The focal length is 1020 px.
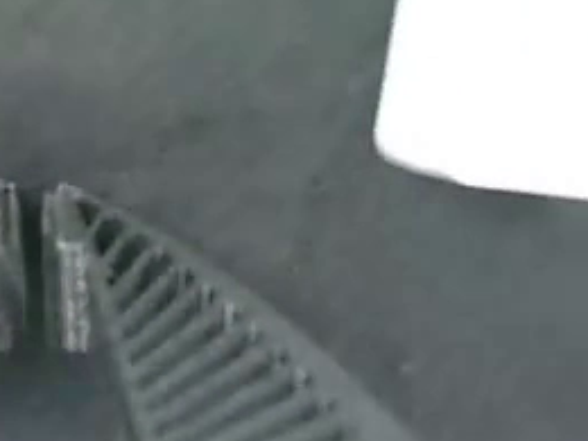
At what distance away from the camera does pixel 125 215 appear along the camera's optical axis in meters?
0.117

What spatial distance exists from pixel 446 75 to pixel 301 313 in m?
0.036

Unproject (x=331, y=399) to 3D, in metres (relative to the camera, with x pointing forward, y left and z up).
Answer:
(0.097, -0.003, -0.016)

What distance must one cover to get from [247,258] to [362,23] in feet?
0.110

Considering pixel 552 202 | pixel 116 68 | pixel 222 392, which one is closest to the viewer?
pixel 222 392

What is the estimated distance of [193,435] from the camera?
0.093 meters

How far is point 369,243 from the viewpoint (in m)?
0.138

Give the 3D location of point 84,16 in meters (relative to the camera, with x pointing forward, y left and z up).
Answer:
(0.119, 0.025, 0.024)

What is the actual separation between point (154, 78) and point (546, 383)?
7.1cm

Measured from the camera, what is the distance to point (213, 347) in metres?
0.102

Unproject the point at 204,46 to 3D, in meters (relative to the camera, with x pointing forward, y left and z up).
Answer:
(0.125, 0.011, 0.021)

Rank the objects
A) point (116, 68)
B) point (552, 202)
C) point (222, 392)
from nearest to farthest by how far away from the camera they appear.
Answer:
point (222, 392)
point (116, 68)
point (552, 202)

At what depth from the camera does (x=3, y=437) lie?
12.3 centimetres

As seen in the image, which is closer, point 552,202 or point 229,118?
point 229,118

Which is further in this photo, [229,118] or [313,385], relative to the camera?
[229,118]

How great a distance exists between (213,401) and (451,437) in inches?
2.35

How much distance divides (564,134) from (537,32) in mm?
14

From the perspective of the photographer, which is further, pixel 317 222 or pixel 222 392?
pixel 317 222

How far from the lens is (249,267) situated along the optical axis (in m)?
0.134

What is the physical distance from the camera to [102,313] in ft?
0.350

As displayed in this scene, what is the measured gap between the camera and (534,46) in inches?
5.50

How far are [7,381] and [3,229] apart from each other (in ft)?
0.066

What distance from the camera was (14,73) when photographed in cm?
11.7
